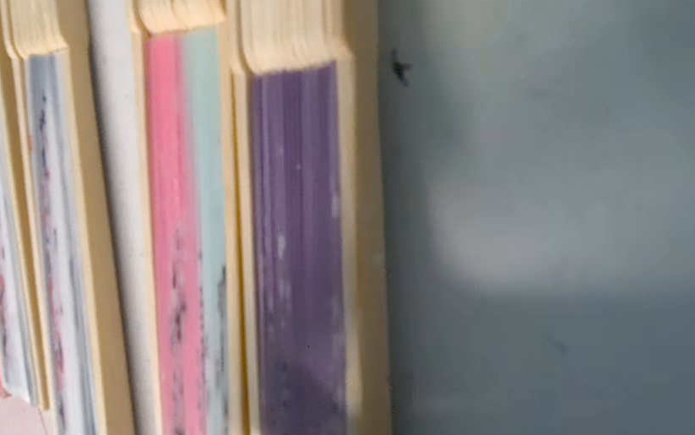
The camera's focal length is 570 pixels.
- So how far is the surface at column 311, row 75 from the purple fan at pixel column 300, row 256?
- 2.6 cm
- So how far is the surface at column 282, row 214 from the surface at column 595, row 157?
- 4.5 cm
- So how far is the surface at column 656, row 324 from the surface at column 21, row 99?
- 14.1 cm
